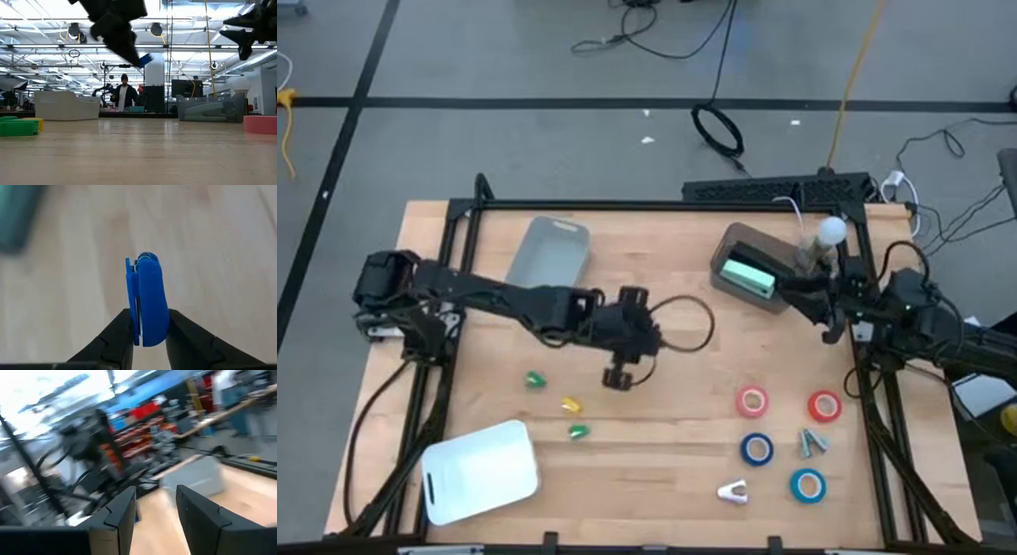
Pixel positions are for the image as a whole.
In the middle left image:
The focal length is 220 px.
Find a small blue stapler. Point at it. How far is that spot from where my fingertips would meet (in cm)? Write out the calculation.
Where the fingertips would meet: pixel (147, 316), depth ~ 11.0 cm
Small blue stapler: pixel (147, 300), depth ~ 8.5 cm
Ahead = object depth - fingertip depth = 8.5 - 11.0 = -2.5 cm
Right of the fingertips ~ -0.2 cm
Down from the fingertips ~ -1.0 cm
Total distance = sqrt(ahead**2 + right**2 + down**2) = sqrt((-2.5)**2 + (-0.2)**2 + (-1.0)**2) = 2.7 cm
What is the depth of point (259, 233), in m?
0.217
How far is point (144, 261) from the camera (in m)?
0.086
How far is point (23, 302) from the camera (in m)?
0.282
